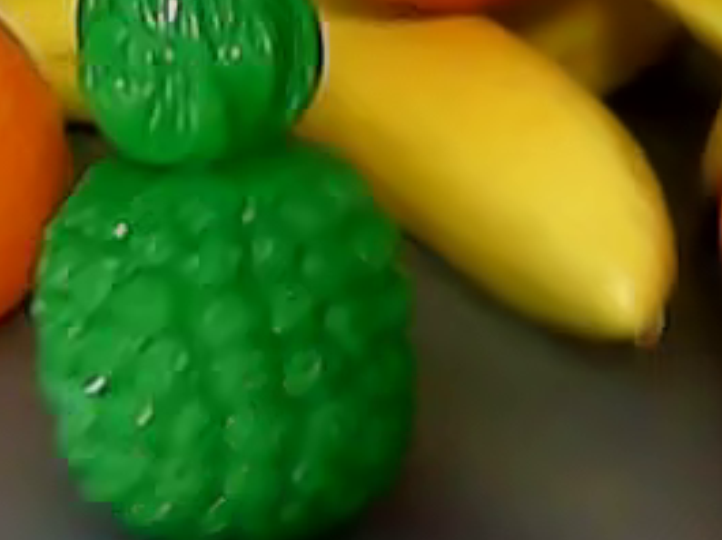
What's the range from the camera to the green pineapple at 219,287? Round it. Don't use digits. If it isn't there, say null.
nineteen centimetres
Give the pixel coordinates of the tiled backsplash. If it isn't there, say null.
null
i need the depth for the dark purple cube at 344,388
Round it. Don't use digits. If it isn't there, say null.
null
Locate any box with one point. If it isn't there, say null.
null
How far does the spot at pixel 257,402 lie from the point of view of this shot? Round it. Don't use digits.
nineteen centimetres
